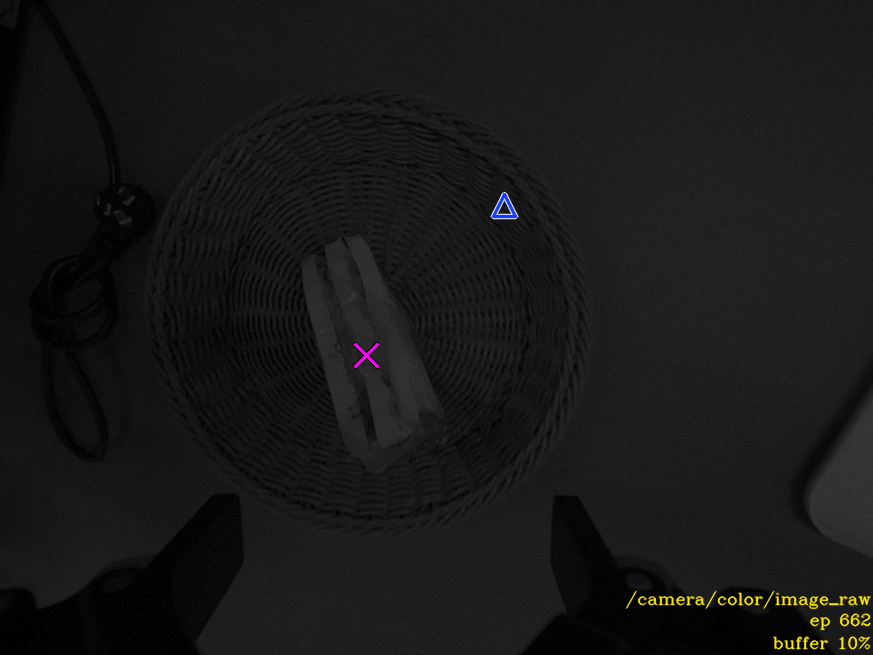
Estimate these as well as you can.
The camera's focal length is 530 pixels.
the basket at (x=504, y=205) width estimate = 28.9cm.
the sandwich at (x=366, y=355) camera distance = 30.2cm.
